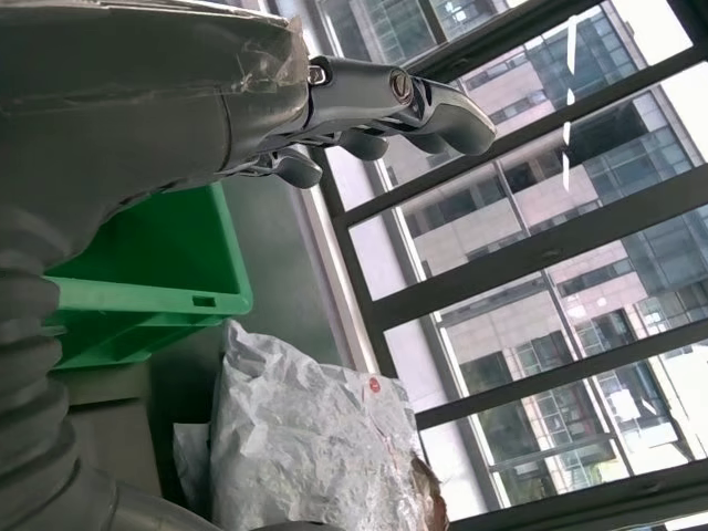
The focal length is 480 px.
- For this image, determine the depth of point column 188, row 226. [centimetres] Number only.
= 41.6
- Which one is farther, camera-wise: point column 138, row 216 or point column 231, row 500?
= point column 138, row 216
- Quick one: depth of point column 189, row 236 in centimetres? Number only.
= 41.4
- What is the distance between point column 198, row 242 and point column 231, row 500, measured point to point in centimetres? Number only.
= 20.5
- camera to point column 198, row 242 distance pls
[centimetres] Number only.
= 40.9
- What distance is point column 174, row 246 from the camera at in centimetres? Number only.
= 41.7
